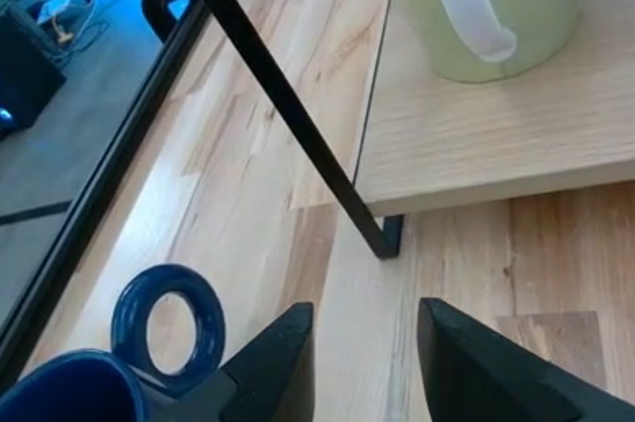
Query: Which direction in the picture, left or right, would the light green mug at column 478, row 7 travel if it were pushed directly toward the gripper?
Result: Left.
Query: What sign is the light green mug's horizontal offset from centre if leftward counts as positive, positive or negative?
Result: Negative.
